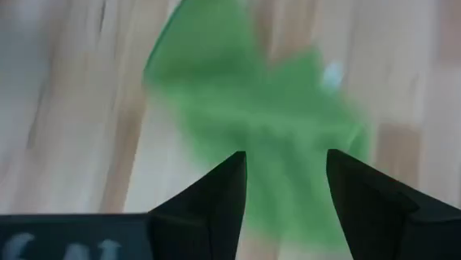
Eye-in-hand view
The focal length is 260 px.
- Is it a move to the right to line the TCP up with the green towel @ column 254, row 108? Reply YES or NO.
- NO
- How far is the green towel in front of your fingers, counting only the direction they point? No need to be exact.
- Roughly 187mm
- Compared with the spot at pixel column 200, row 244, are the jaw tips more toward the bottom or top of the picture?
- Top
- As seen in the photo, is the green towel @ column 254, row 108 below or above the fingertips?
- Above
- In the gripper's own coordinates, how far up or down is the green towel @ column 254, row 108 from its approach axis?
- Down: 39mm
